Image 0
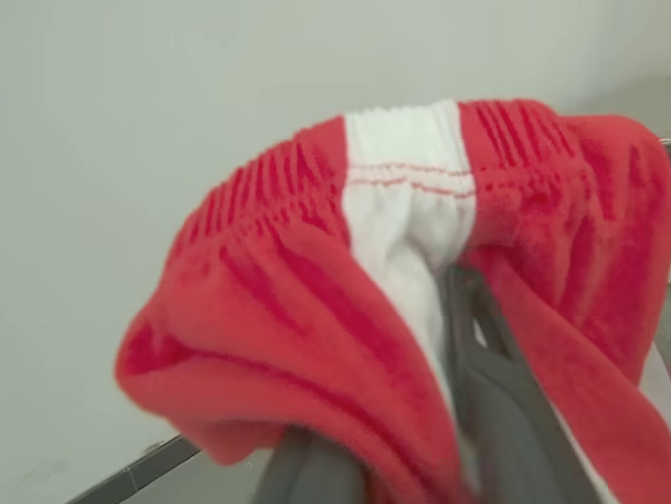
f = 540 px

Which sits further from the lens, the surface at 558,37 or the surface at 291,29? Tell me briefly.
The surface at 558,37.
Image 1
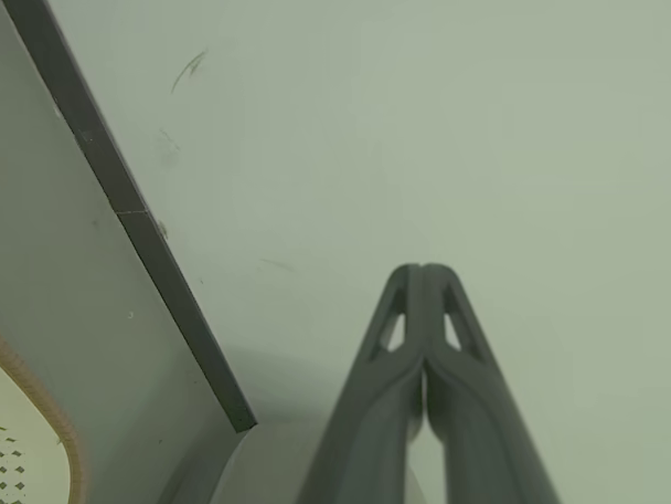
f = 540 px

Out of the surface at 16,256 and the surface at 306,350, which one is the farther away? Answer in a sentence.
The surface at 306,350 is farther.
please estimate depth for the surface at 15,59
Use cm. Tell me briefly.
57.9cm or so.
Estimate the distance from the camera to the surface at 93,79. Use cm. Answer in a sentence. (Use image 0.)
I'd say 43.1cm.
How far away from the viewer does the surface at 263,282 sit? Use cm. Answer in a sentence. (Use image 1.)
It's roughly 71.5cm from the lens.
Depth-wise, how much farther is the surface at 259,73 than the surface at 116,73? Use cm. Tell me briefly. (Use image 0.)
7.3cm, approximately.
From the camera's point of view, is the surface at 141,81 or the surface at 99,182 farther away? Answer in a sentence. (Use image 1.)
The surface at 99,182 is farther.
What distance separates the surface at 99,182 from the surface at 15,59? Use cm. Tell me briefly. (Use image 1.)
Close to 15.5cm.
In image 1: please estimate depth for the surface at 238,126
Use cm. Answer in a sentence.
That's 58.8cm.
